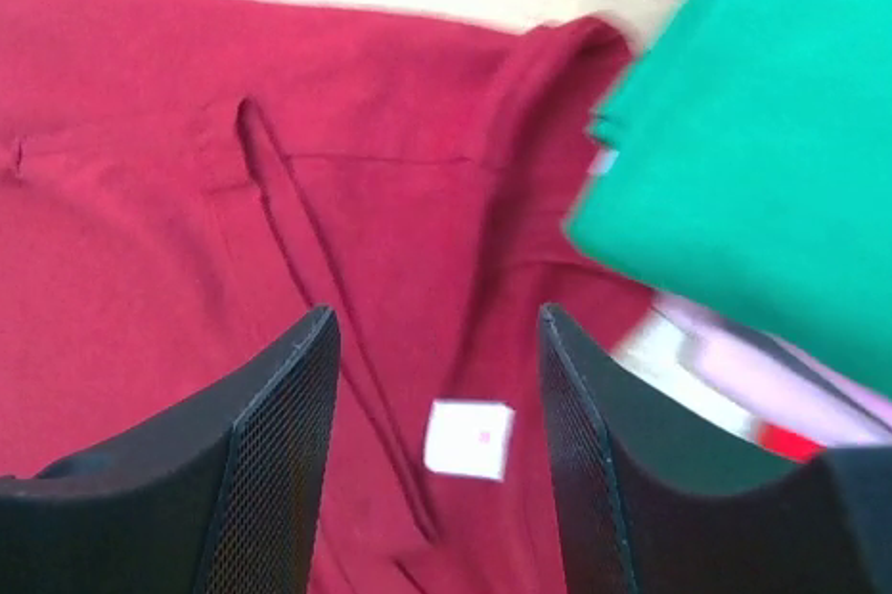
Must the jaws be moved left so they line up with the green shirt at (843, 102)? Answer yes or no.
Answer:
No
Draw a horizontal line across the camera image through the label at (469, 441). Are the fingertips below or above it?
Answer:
Above
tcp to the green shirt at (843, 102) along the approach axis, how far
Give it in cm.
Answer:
6 cm
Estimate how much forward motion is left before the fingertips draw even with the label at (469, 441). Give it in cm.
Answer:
3 cm
